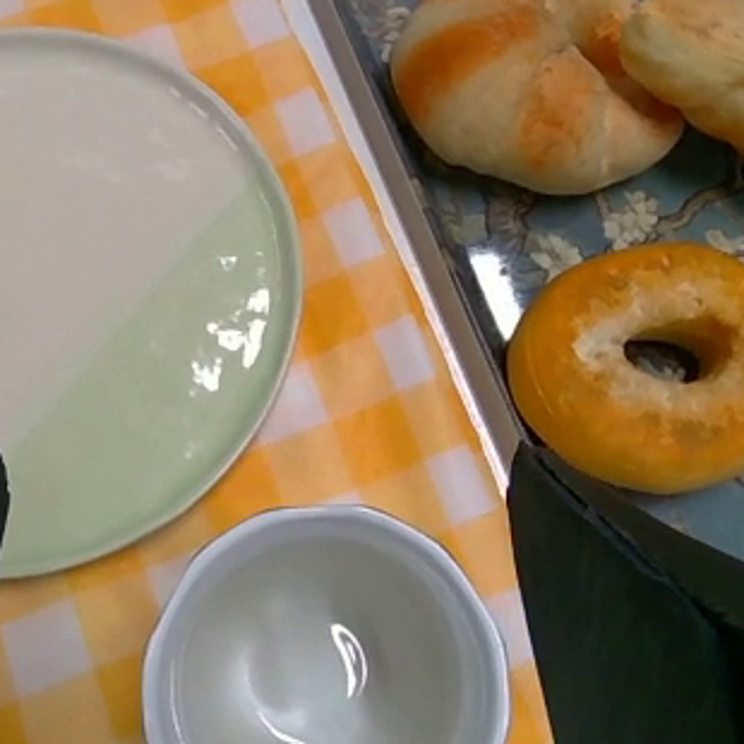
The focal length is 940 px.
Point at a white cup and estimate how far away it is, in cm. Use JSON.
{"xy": [325, 687], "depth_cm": 30.0}
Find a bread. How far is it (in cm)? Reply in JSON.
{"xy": [661, 363], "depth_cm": 34.1}
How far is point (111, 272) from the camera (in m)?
0.346
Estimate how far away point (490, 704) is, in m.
0.210
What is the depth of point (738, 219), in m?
0.361
